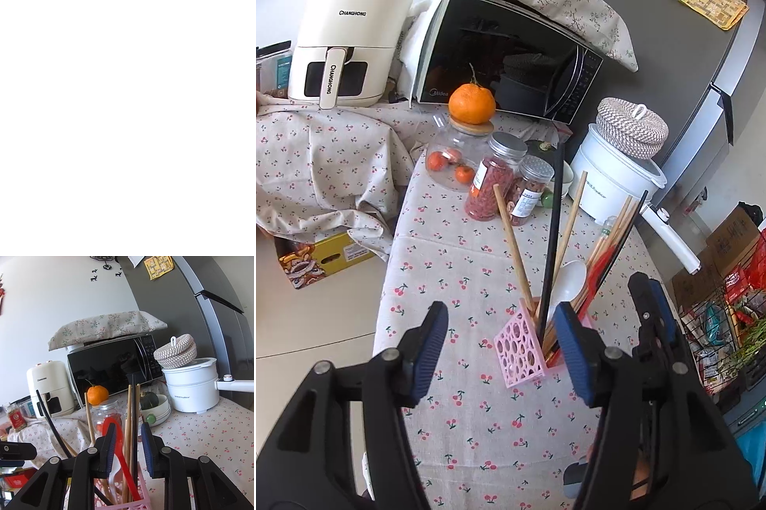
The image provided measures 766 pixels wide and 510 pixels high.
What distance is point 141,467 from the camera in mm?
254

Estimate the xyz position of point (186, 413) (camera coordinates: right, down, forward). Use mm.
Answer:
(230, 115, 443)

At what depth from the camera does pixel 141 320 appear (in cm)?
60.7

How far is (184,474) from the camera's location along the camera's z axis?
5.1 centimetres

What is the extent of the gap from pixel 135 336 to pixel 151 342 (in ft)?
0.304

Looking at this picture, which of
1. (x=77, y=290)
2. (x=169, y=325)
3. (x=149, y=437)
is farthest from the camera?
(x=77, y=290)

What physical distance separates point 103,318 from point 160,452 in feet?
1.981

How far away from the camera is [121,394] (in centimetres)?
64.0

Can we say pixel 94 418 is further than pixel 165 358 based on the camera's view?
Yes

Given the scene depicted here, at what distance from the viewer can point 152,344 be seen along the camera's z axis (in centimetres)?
65.2

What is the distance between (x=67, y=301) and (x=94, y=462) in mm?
1122

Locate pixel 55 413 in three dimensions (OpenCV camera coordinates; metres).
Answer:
(-0.354, 0.143, 0.540)

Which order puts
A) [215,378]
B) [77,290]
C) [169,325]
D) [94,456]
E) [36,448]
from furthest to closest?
[77,290] → [169,325] → [36,448] → [215,378] → [94,456]

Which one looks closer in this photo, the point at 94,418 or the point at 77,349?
the point at 94,418

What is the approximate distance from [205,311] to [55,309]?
1.012 meters

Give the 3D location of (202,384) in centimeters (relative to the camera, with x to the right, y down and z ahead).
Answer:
(25.4, 0.1, 37.5)

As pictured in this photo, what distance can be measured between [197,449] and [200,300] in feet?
2.095

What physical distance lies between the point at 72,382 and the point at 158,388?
467 mm

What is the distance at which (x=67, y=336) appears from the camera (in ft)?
1.559

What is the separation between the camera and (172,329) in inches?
28.17

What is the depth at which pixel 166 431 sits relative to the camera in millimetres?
379

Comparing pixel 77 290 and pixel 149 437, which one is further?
pixel 77 290

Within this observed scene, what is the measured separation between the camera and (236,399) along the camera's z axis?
48.8 centimetres
